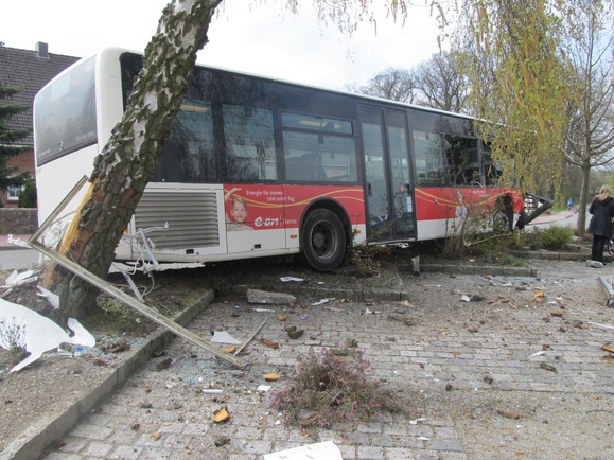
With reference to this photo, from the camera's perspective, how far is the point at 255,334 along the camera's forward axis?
4779 millimetres

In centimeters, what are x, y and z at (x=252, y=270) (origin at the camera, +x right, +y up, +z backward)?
(-91, -69, -754)

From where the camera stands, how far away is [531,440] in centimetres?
280

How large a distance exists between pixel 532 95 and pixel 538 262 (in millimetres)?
7236

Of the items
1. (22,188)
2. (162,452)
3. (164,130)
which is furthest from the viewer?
(22,188)

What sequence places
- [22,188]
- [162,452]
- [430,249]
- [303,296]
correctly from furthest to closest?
[22,188] > [430,249] > [303,296] > [162,452]

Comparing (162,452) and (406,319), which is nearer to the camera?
(162,452)

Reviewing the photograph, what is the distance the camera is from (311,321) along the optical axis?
5.43 meters

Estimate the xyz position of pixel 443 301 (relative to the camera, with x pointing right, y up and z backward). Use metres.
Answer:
(2.02, -1.06, -6.58)

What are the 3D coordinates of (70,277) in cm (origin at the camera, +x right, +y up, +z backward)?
(-210, -42, -401)

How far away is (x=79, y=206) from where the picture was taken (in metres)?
4.19

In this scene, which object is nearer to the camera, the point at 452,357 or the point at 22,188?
the point at 452,357

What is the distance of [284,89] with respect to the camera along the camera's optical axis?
23.3 feet

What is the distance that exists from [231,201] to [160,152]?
2.18m

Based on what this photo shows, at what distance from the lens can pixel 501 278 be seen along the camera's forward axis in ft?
27.7

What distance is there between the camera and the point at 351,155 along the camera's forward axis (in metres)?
8.08

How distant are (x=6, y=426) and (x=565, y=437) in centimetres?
334

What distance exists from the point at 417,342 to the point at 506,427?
1751 millimetres

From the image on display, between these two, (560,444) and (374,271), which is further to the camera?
(374,271)

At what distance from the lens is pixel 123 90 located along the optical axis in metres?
5.47

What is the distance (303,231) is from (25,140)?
20854 mm

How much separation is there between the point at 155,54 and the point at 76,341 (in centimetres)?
258

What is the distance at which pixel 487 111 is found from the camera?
595 centimetres
